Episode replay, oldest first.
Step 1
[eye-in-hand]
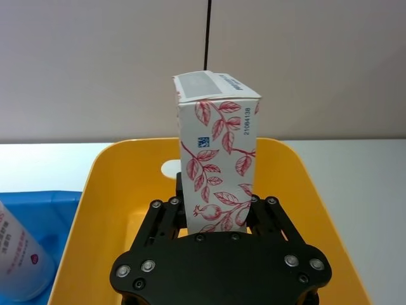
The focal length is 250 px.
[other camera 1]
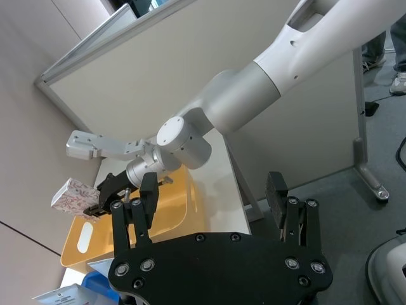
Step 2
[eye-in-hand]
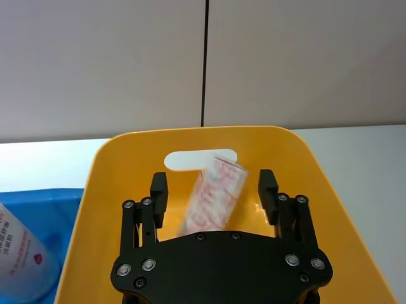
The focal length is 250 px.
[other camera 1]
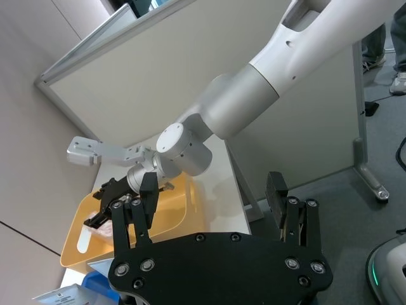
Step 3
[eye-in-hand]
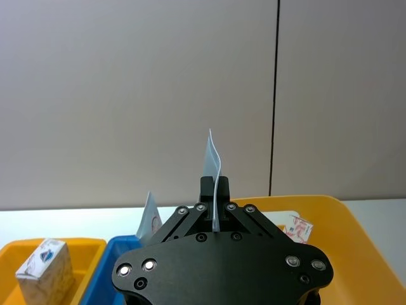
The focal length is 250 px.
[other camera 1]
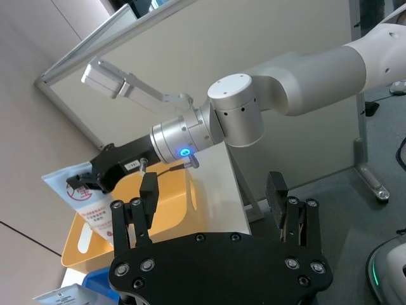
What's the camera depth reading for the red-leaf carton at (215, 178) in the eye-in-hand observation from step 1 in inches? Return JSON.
{"answer_in": 4.8}
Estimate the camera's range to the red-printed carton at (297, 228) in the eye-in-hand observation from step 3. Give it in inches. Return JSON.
{"answer_in": 14.5}
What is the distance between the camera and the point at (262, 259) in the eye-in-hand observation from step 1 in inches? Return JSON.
{"answer_in": 4.3}
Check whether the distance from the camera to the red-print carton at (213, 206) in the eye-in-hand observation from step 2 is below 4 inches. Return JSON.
{"answer": false}
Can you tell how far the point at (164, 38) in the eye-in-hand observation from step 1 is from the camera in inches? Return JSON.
{"answer_in": 12.2}
